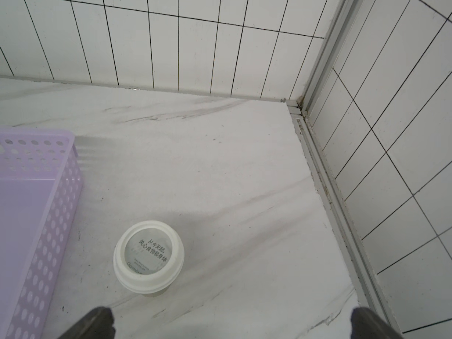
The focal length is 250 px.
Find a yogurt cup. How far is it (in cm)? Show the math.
Pixel: (149, 252)
Edge pixels: (122, 235), (174, 279)
Size in the image = sqrt((174 - 122)^2 + (279 - 235)^2) = 68 px
Real size ≈ 7.0 cm
Distance = focal length * real size / size in the image = 250 * 7.0 / 68 = 25.7 cm
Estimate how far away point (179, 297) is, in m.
0.305
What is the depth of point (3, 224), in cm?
32.0
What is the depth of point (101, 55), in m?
0.524
